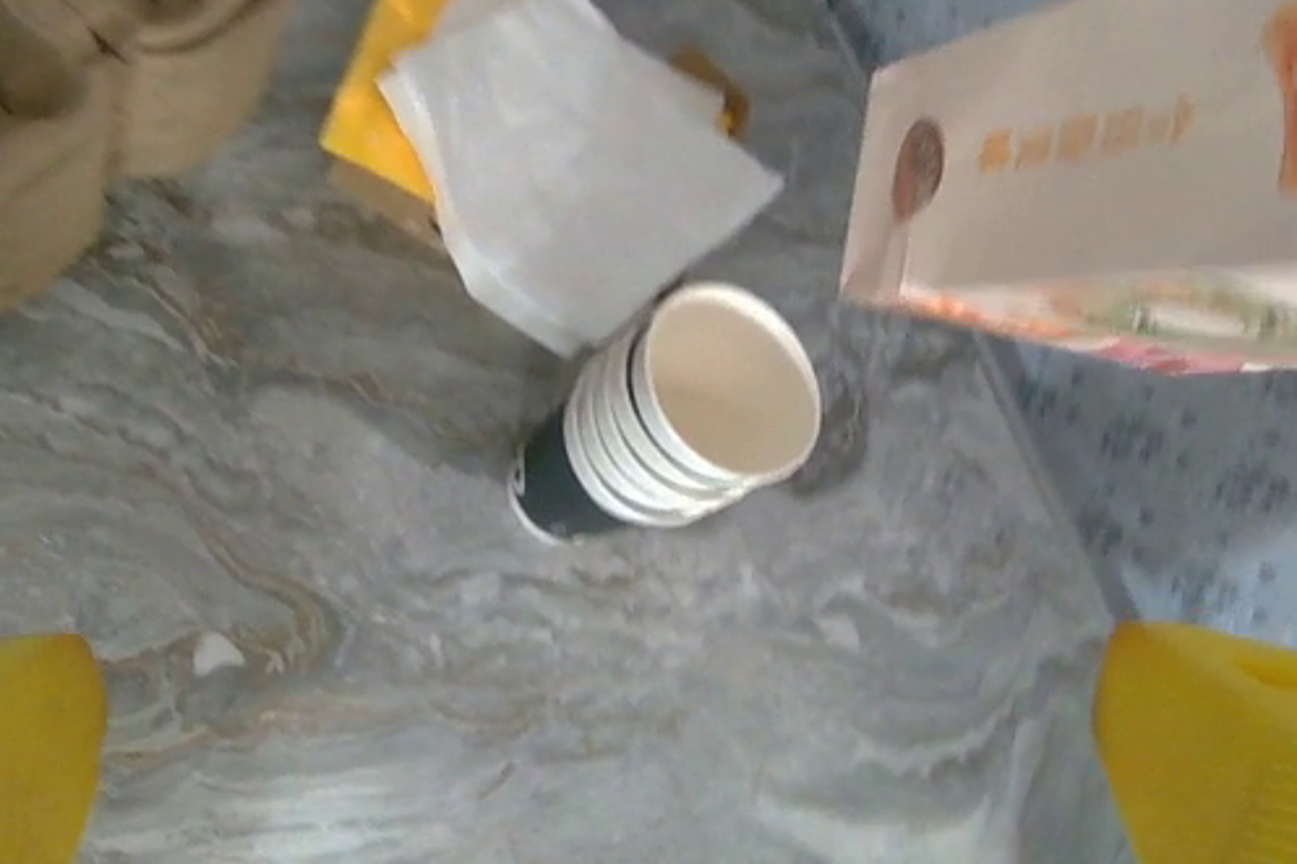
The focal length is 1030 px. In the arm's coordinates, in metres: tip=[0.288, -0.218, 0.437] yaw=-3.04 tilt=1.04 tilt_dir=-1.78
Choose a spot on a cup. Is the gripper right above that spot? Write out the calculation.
Cup: at (651, 450)
Spot straight below the gripper: (124, 834)
Offset right in the image ≈ 0.161 m
Offset up in the image ≈ 0.142 m
Image right, in the arm's axes = (cos(yaw), sin(yaw)) = (cos(-3.04), sin(-3.04)) = (-0.995, -0.101)
Image up, in the arm's axes = (-sin(yaw), cos(yaw)) = (0.101, -0.995)
Move = offset right * image right + offset up * image up = 0.161 * (-0.995, -0.101) + 0.142 * (0.101, -0.995) = (-0.146, -0.158) m
New position = tip + move = (0.288, -0.218) + (-0.146, -0.158) = (0.142, -0.376) m
Length of the move = sqrt((-0.146)^2 + (-0.158)^2) = 0.215 m
Lined up (within 0.02 m)? 0.215 >= 0.02, so no
